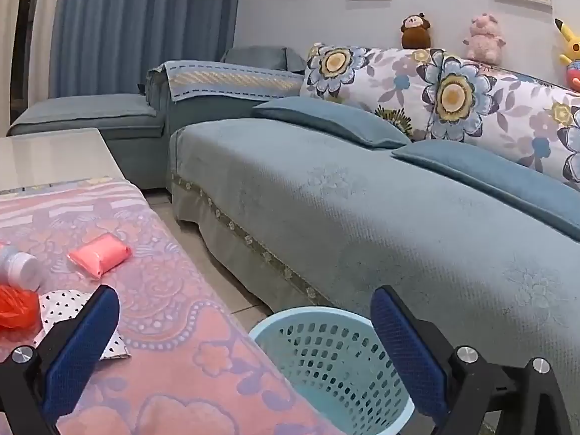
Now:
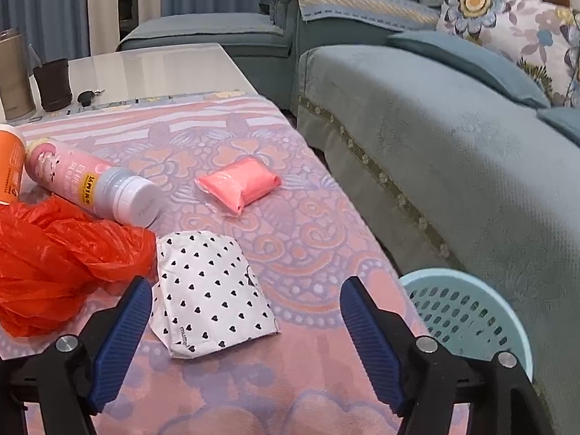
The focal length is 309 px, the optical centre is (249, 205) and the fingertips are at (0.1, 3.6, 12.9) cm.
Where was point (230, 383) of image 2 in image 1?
[97, 391]
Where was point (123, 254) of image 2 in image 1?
[16, 308]
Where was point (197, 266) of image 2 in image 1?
[67, 313]
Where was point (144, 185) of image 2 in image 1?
[29, 258]
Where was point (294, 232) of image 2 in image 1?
[141, 287]
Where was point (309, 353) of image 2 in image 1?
[153, 368]
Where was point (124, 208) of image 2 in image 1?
[15, 276]
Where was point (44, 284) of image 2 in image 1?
out of view
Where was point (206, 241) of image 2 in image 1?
[73, 296]
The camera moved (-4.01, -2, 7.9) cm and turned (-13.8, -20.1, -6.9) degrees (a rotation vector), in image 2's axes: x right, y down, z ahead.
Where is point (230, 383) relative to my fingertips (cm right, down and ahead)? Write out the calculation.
Same point in image 1: (97, 391)
Lens distortion: too large to triangulate
Depth ≈ 14.3 cm
Right of the camera ≈ -1.0 cm
Down from the camera ≈ 9.4 cm
Offset = (right, down, depth) − fingertips = (-1.0, 9.4, 14.3) − (0.1, 3.6, 12.9) = (-1.1, 5.8, 1.4) cm
Is that point where the fingertips would close? no
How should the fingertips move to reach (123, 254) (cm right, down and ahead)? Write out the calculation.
Same point in image 1: (16, 308)
Lens distortion: too large to triangulate
Depth ≈ 18.6 cm
Right of the camera ≈ -8.2 cm
Down from the camera ≈ 3.2 cm
Offset = (right, down, depth) − fingertips = (-8.2, 3.2, 18.6) − (0.1, 3.6, 12.9) = (-8.3, -0.4, 5.7) cm
Is that point where the fingertips would close? no
